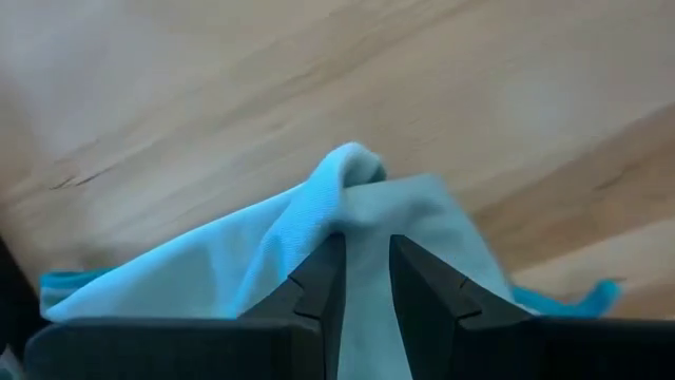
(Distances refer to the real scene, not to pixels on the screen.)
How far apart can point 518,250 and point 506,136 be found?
0.166 feet

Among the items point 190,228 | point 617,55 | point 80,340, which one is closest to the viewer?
point 80,340

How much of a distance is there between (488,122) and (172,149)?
0.459 feet

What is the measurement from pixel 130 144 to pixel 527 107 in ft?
0.577

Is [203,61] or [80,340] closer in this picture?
[80,340]

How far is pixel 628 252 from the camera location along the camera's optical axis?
146mm

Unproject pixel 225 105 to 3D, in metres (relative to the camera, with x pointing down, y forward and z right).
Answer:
(-0.039, 0.150, -0.051)

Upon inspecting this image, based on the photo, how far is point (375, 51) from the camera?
0.139 meters

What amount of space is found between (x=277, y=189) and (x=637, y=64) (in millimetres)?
154

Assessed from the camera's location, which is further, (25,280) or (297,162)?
(25,280)

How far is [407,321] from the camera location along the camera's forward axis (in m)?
0.083

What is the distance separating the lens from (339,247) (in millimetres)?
93

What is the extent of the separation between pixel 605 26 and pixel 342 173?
119 mm

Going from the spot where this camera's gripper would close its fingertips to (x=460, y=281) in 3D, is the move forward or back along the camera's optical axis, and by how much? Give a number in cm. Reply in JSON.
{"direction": "back", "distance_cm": 3.7}

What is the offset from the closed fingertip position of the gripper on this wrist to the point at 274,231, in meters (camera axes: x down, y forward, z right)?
(-0.006, 0.008, -0.033)

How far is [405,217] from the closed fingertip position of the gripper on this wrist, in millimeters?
21

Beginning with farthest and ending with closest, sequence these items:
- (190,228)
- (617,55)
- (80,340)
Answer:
(190,228) > (617,55) > (80,340)

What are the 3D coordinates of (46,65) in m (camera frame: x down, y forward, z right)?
(-0.058, 0.154, -0.134)

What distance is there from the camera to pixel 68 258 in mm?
174

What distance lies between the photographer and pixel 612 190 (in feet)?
0.464

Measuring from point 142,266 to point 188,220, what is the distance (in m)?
0.030

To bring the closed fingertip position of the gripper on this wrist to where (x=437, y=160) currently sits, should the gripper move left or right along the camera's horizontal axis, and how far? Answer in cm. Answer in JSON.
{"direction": "right", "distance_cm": 3.1}

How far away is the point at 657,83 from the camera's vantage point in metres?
0.132

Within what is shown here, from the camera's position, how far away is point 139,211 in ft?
0.539

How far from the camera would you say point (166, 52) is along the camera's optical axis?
148 mm

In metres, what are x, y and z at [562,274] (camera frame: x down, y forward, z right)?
(0.036, 0.151, 0.099)

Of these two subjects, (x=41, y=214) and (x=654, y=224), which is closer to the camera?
(x=654, y=224)
